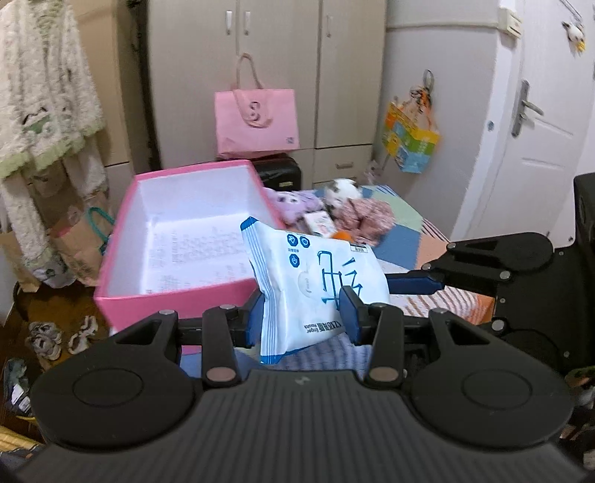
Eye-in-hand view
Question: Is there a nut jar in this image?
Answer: no

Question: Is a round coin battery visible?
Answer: no

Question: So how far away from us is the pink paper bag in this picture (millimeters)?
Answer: 972 mm

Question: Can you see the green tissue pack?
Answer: no

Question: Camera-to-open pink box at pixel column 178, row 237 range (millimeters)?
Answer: 441 mm

